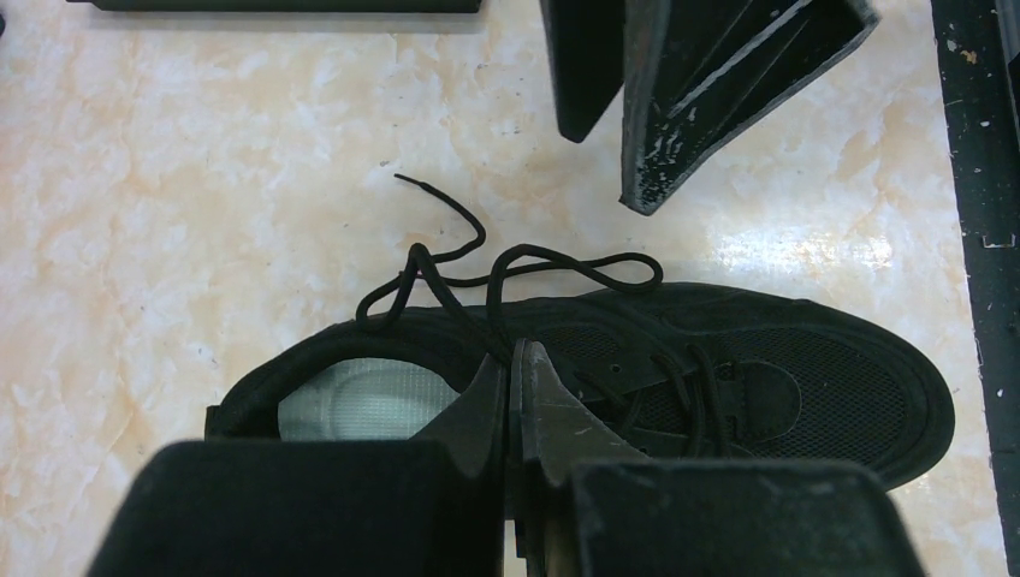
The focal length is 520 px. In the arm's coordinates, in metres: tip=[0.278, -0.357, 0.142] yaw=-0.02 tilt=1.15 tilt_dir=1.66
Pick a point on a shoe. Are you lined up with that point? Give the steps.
Shoe: at (721, 372)
Where the gripper would land if it went straight down: (576, 389)
Error right in the picture ≈ 0.061 m
Error up in the picture ≈ -0.001 m
Picture right, in the arm's axes = (cos(yaw), sin(yaw)) = (cos(-0.02), sin(-0.02)) = (1.000, -0.020)
Picture up, in the arm's axes = (-sin(yaw), cos(yaw)) = (0.020, 1.000)
Move = error right × picture right + error up × picture up = 0.061 × (1.000, -0.020) + (-0.001) × (0.020, 1.000) = (0.061, -0.002) m
Target = tip + move = (0.278, -0.357) + (0.061, -0.002) = (0.339, -0.359) m
Length of the move = √(0.061² + (-0.002)²) = 0.061 m
Lined up (within 0.02 m)? 0.061 ≥ 0.02, so no
